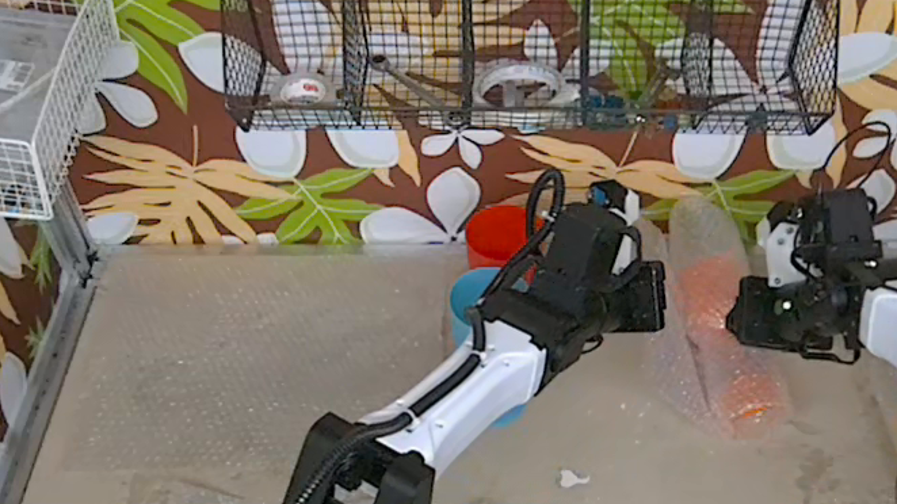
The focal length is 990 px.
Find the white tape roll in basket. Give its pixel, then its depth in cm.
(516, 71), 100.0 cm
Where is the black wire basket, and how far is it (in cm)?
(399, 19), 101.9 cm
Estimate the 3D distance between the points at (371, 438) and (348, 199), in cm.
60.5
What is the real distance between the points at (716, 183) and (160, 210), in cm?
68.1
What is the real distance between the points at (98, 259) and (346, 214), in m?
0.319
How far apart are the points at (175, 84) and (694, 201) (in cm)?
60.5
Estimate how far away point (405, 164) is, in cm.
117.7
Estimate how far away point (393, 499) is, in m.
0.650
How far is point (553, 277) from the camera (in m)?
0.857
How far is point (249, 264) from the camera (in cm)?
122.1
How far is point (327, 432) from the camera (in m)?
0.673
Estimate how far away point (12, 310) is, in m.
1.125
